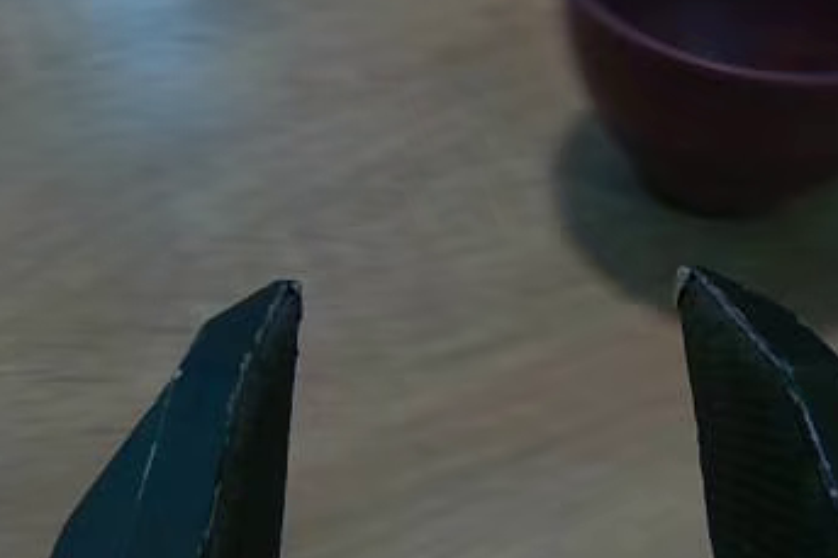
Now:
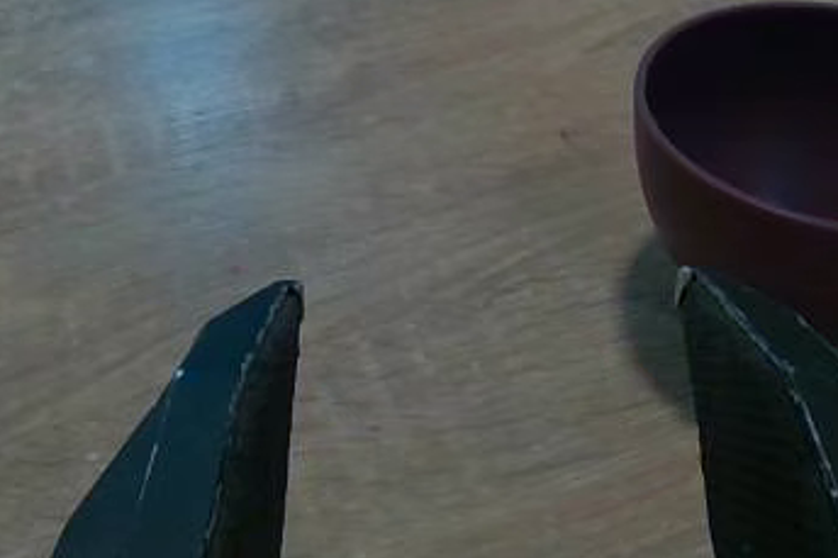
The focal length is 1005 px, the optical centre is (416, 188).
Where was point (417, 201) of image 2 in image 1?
[342, 87]
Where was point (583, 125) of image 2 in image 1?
[514, 1]
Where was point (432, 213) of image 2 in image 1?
[358, 99]
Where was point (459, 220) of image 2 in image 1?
[386, 105]
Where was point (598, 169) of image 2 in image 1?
[530, 45]
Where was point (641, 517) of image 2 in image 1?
[579, 394]
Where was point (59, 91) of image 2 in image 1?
out of view
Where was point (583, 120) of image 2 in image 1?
out of view
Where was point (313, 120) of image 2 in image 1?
[230, 10]
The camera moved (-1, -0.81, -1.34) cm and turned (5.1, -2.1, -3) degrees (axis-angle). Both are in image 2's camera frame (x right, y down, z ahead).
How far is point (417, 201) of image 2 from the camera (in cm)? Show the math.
Match in image 1: (342, 87)
Lens distortion: small
Without the rotation = (342, 87) rotated by (-5.1, 2.1, 3) degrees = (382, 174)
Disparity in x = 382 − 417 = -35 px
Pixels from centre = 382 − 416 = -34 px
Depth = (focal length × move right − pixels from centre × move ahead) ÷ disparity = (1005 × (-1) − (-34) × (-1.34)) ÷ (-35) = (-1005 − 45.56) ÷ (-35) = -1050.56 ÷ (-35) = 30.0 cm
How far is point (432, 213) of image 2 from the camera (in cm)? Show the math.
Match in image 1: (358, 99)
Lens distortion: small
Without the rotation = (358, 99) rotated by (-5.1, 2.1, 3) degrees = (397, 187)
Disparity in x = 397 − 432 = -35 px
Pixels from centre = 397 − 416 = -19 px
Depth = (focal length × move right − pixels from centre × move ahead) ÷ disparity = (1005 × (-1) − (-19) × (-1.34)) ÷ (-35) = (-1005 − 25.46) ÷ (-35) = -1030.46 ÷ (-35) = 29.4 cm
